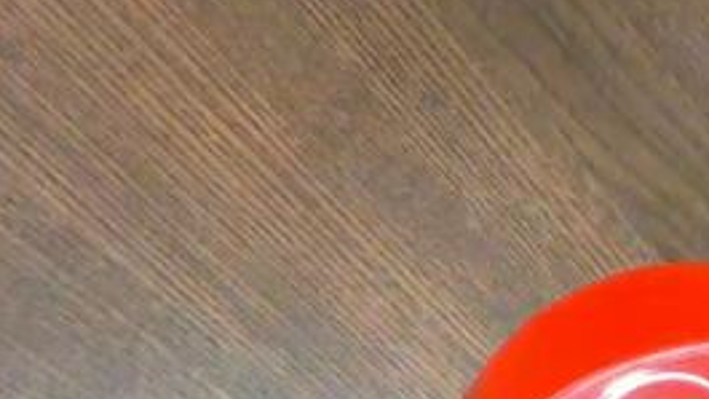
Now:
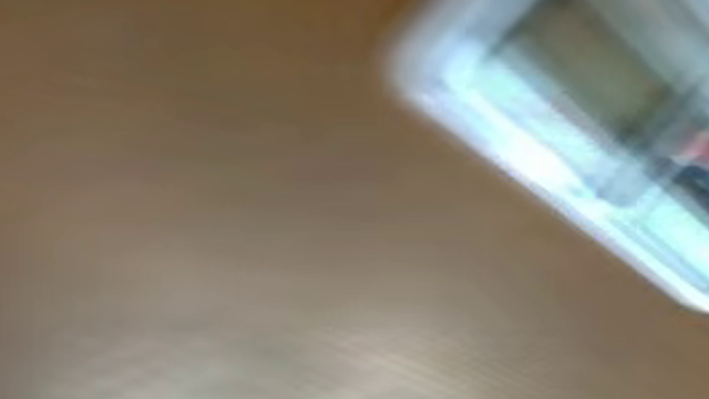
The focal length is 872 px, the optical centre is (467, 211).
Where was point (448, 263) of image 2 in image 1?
out of view
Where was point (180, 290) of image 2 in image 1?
out of view
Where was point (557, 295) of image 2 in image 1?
out of view
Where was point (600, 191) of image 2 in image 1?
out of view
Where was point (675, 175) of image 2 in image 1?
out of view
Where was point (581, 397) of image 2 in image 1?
out of view
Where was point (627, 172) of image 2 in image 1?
out of view
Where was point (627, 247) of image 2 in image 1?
out of view
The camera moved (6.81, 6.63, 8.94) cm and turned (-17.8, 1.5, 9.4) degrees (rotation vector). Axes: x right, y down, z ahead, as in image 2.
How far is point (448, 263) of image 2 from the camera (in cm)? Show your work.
Match in image 1: out of view, so can't triangulate
Estimated depth: about 24.8 cm
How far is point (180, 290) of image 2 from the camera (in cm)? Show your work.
Match in image 1: out of view, so can't triangulate
Estimated depth: about 21.4 cm
